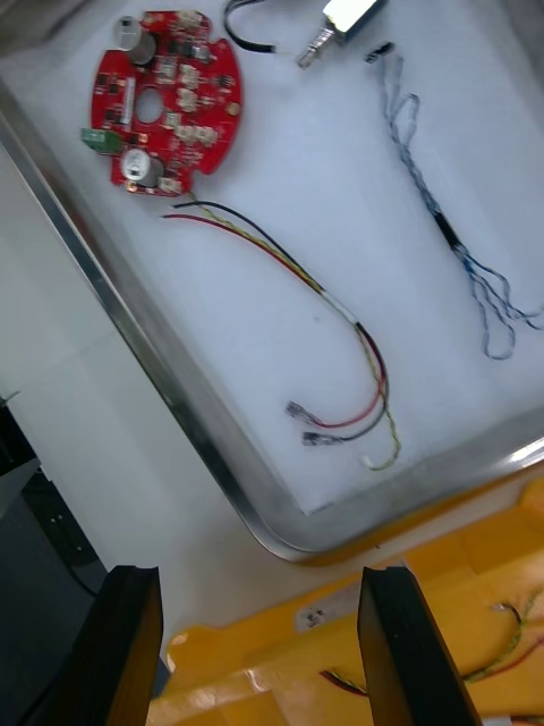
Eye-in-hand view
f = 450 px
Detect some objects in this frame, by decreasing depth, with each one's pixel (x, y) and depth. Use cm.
black cable: [332, 676], 28.4 cm
metal tray: [252, 480], 26.4 cm
black cable: [507, 606], 26.2 cm
black cable: [309, 438], 26.1 cm
black cable: [221, 207], 24.8 cm
blue twisted wire: [490, 289], 23.5 cm
black cable: [230, 6], 23.0 cm
red circuit board: [198, 79], 22.7 cm
silver metal connector: [342, 18], 21.5 cm

